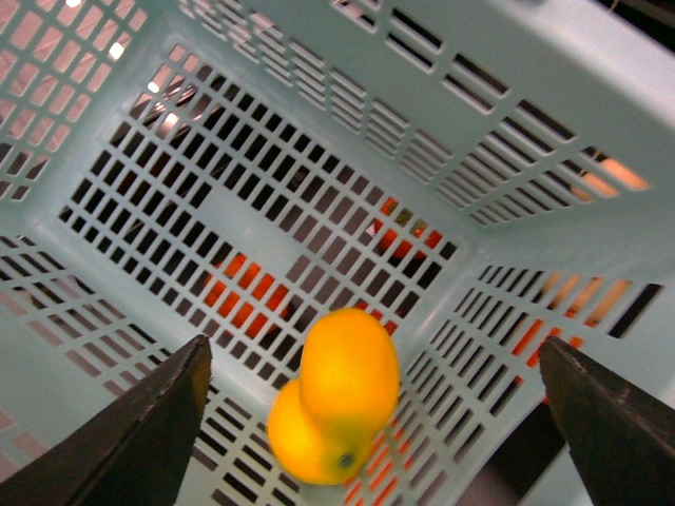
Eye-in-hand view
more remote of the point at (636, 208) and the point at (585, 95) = point at (636, 208)
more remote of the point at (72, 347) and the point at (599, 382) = point at (72, 347)
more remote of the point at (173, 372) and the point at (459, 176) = point at (459, 176)
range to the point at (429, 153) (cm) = 25.3
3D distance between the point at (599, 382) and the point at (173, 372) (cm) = 8.3
